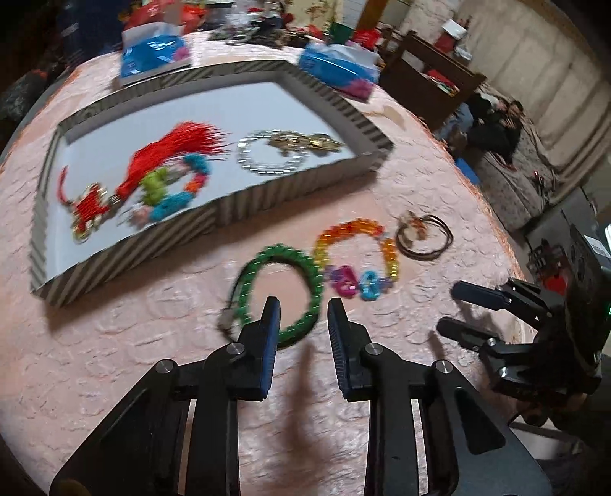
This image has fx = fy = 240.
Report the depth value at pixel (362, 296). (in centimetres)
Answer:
approx. 16.5 cm
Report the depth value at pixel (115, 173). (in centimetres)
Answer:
approx. 15.7 cm
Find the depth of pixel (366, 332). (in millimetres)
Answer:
approx. 90 mm
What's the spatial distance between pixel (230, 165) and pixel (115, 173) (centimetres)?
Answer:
approx. 11.4 cm
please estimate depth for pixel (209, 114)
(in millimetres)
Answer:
approx. 217 mm
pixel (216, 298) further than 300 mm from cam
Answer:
no
